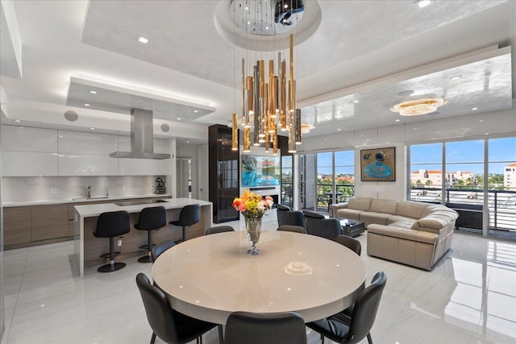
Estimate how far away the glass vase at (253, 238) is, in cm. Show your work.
Endpoints: (253, 218), (253, 254)
True span ≈ 33.8 cm
Apparent span = 254 − 218 = 36 px
Focal length ≈ 240 px
Distance from the camera = focal length × true span / apparent span = 240 × 33.8 / 36 = 225.3 cm
